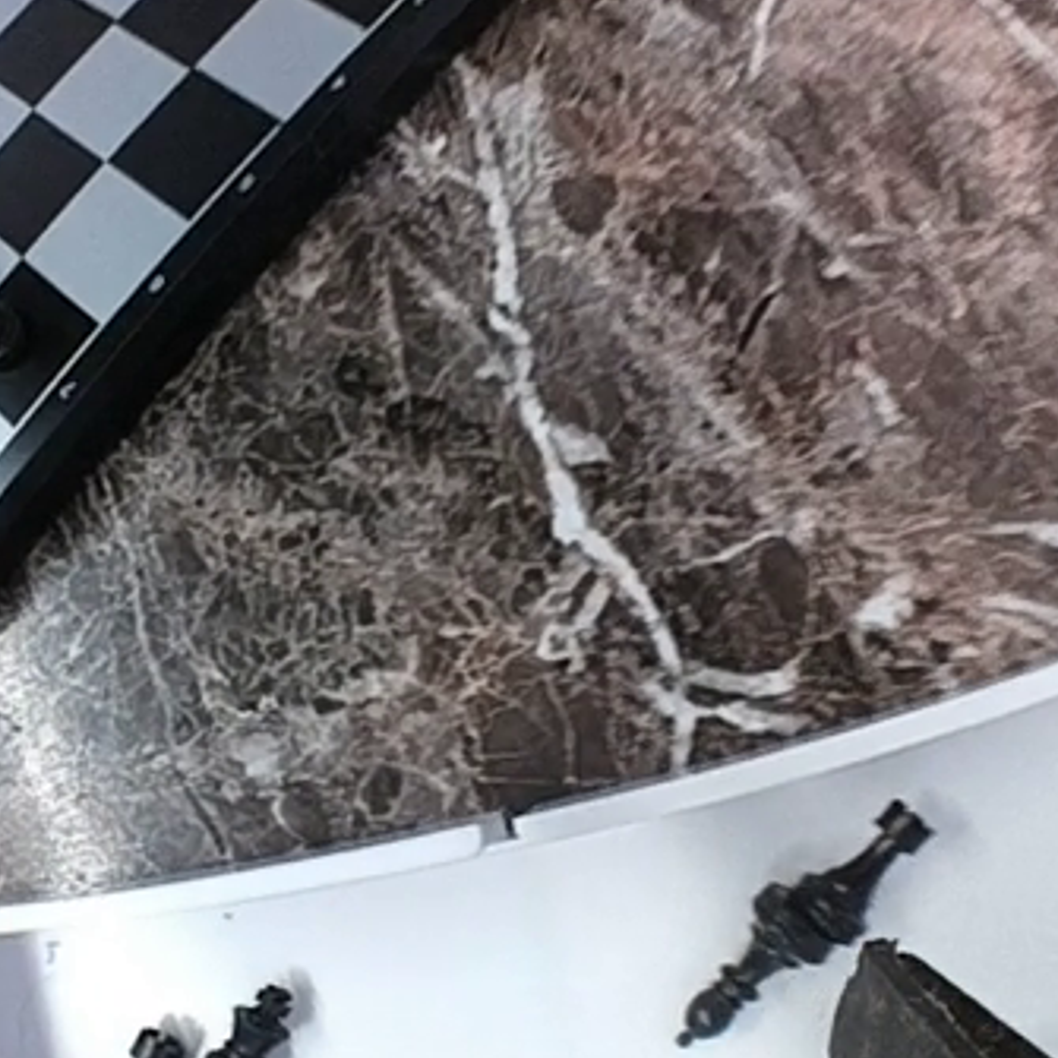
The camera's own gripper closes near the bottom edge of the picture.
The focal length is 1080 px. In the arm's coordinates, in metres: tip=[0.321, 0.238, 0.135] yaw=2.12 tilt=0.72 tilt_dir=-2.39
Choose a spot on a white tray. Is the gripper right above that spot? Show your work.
White tray: pixel (491, 974)
Going straight down, the gripper lands at: (495, 893)
Gap right in the image ≈ -0.001 m
Gap up in the image ≈ -0.017 m
Image right, in the arm's axes = (cos(yaw), sin(yaw)) = (cos(2.12), sin(2.12)) = (-0.522, 0.853)
Image up, in the arm's axes = (-sin(yaw), cos(yaw)) = (-0.853, -0.522)
Move = gap right × image right + gap up × image up = -0.001 × (-0.522, 0.853) + (-0.017) × (-0.853, -0.522) = (0.015, 0.008) m
Goal = tip + move = (0.321, 0.238) + (0.015, 0.008) = (0.336, 0.246) m
Length of the move = √(0.015² + 0.008²) = 0.017 m
Lined up (within 0.02 m)? 0.017 < 0.02, so yes
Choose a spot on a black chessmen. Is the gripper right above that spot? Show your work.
Black chessmen: pixel (813, 917)
Going straight down, the gripper lands at: (495, 893)
Gap right in the image ≈ 0.062 m
Gap up in the image ≈ -0.006 m
Image right, in the arm's axes = (cos(yaw), sin(yaw)) = (cos(2.12), sin(2.12)) = (-0.522, 0.853)
Image up, in the arm's axes = (-sin(yaw), cos(yaw)) = (-0.853, -0.522)
Move = gap right × image right + gap up × image up = 0.062 × (-0.522, 0.853) + (-0.006) × (-0.853, -0.522) = (-0.027, 0.056) m
Goal = tip + move = (0.321, 0.238) + (-0.027, 0.056) = (0.294, 0.294) m
Length of the move = √((-0.027)² + 0.056²) = 0.062 m
Lined up (within 0.02 m)? 0.062 ≥ 0.02, so no
